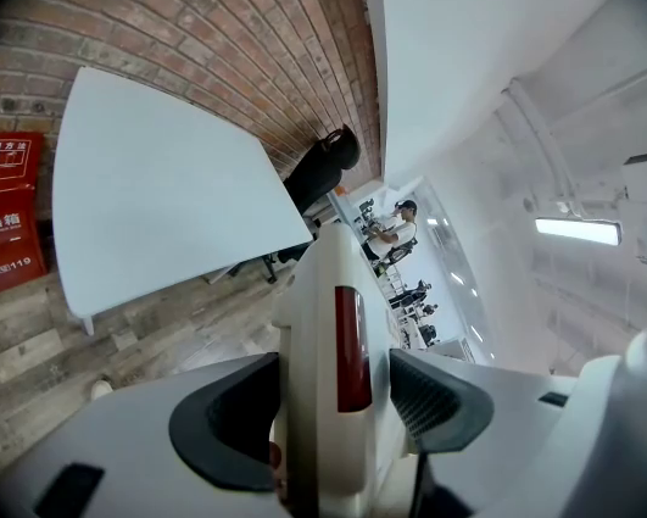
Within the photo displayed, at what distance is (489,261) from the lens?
2547 mm

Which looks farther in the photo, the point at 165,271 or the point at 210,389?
the point at 165,271

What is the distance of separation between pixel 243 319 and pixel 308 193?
3.036 feet

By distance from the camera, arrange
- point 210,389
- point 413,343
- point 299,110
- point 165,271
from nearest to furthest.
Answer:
point 210,389 < point 165,271 < point 299,110 < point 413,343

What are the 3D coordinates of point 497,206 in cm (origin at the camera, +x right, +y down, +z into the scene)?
(287.8, -89.4, 229.6)

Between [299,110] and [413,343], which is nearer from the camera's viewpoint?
[299,110]

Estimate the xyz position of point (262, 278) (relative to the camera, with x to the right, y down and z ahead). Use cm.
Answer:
(-52.2, 16.6, 154.0)

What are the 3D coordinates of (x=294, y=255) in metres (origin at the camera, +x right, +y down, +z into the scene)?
(-0.204, -0.026, 1.281)

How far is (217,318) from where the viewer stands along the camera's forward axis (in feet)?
3.346

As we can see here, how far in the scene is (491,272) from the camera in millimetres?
2563

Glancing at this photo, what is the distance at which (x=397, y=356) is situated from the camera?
99mm

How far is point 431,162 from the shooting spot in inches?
102.36

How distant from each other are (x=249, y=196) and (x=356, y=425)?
61.9cm

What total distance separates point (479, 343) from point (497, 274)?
205.3 centimetres

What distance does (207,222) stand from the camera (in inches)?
14.43

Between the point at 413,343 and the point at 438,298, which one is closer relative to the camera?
the point at 413,343

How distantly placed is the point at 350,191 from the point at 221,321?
266.5 centimetres

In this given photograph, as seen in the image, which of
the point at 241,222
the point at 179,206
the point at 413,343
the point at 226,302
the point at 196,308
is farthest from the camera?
the point at 413,343

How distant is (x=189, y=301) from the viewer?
910mm

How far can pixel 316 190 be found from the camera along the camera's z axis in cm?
92.9

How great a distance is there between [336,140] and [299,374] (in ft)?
3.527

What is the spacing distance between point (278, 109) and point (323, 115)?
30.7cm

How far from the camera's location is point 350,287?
0.098 metres
